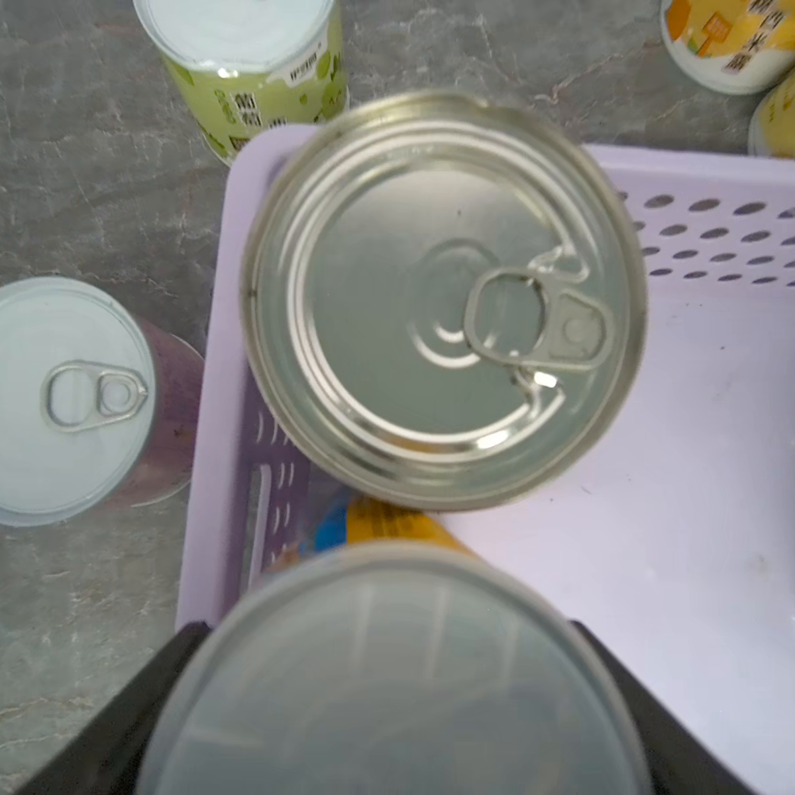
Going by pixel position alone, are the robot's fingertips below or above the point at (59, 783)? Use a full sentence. In the 2D image, the robot's fingertips are above the point at (59, 783).
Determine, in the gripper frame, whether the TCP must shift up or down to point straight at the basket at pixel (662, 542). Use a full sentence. To aim directly at the basket at pixel (662, 542), the end effector must shift, in its own frame, down.
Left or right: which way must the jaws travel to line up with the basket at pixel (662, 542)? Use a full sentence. To bring the tool in line with the basket at pixel (662, 542), nudge it right.
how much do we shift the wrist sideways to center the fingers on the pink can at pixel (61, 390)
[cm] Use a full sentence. The sideways correction needed to align the end effector with the pink can at pixel (61, 390) is 10cm to the left.
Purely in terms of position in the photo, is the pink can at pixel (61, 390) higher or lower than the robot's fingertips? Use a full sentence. The pink can at pixel (61, 390) is higher in the photo.
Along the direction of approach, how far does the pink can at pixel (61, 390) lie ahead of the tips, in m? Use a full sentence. Ignoring sideways offset, the pink can at pixel (61, 390) is ahead of the fingertips along the approach axis by 0.07m.
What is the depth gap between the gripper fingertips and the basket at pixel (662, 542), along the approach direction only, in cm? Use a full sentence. Moving straight along its axis, the tool tip reaches the level of the basket at pixel (662, 542) after 9cm.
